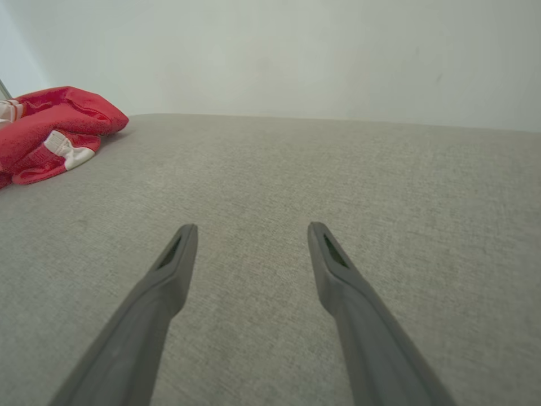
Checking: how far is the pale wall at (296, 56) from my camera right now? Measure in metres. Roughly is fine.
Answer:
0.48
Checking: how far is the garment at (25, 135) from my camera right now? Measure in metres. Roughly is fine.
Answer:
0.29
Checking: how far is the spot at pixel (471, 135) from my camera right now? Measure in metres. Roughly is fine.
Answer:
0.23
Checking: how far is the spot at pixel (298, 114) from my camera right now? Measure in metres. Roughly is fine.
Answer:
0.54
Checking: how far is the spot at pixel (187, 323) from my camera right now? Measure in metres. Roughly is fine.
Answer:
0.13
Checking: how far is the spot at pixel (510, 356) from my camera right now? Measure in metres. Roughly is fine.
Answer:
0.10
